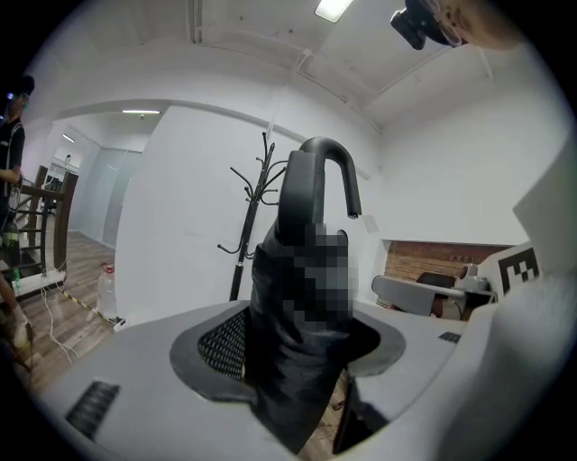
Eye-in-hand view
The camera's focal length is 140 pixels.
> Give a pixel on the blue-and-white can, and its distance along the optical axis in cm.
Not in the image
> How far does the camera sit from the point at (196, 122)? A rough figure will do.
About 90 cm
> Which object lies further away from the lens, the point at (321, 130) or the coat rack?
The point at (321, 130)
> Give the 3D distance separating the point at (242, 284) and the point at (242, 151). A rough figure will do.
About 112 cm
